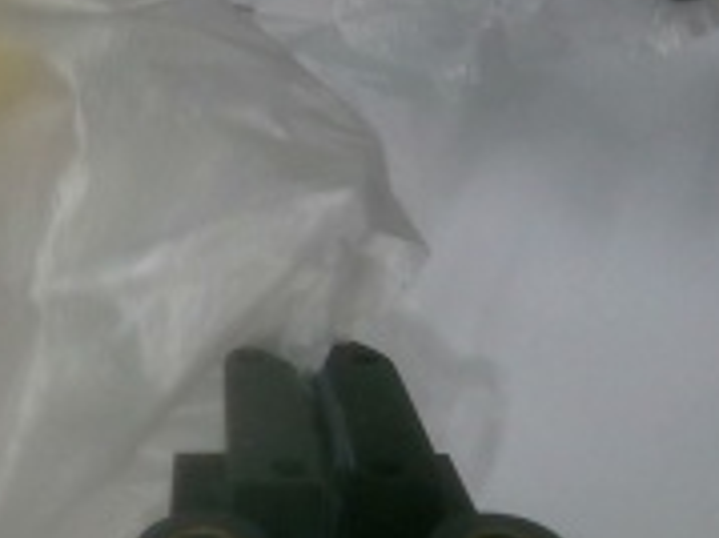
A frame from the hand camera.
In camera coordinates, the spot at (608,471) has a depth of 25 cm.
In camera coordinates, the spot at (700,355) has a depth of 29 cm.
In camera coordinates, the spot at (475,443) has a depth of 24 cm.
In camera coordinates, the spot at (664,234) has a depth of 33 cm.
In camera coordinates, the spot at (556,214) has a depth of 32 cm.
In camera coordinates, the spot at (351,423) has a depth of 9 cm.
